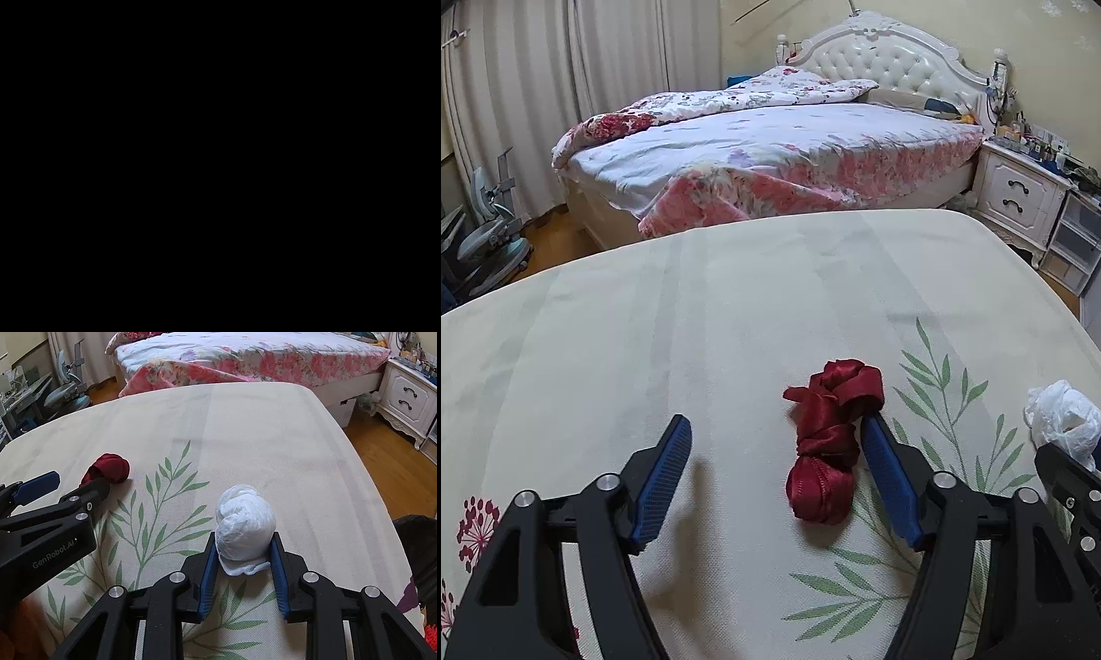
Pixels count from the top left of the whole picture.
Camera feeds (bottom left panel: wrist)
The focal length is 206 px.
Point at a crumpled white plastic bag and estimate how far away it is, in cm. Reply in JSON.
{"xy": [245, 524], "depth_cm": 9.5}
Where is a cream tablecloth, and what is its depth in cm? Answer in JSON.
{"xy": [245, 440], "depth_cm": 19.0}
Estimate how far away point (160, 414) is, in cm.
22.9
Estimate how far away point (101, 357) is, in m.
1.670
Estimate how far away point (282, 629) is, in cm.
9.2
